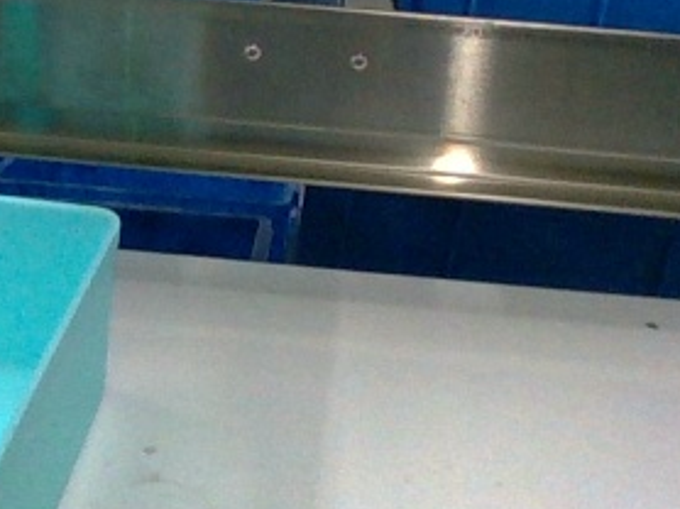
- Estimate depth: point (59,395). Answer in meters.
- 0.405 meters
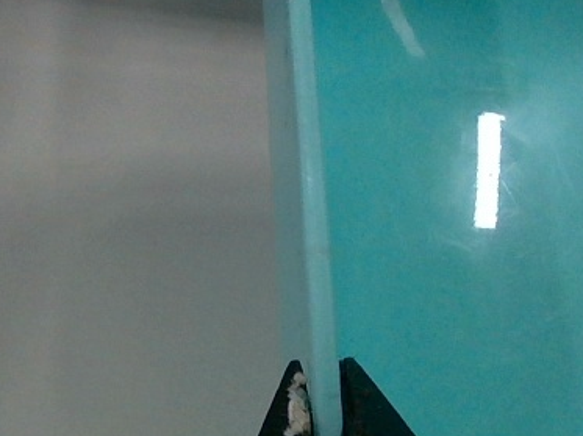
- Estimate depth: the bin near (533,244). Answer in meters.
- 0.202 meters
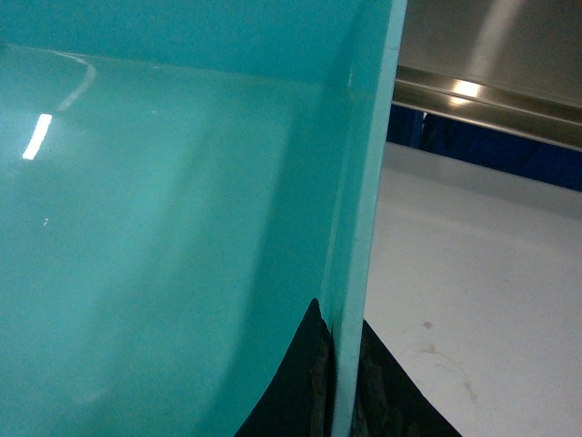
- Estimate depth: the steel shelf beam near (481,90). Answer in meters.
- 0.284 meters
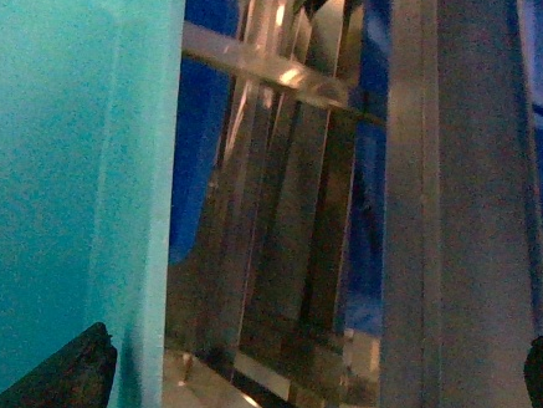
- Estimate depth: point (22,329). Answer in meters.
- 0.171 meters
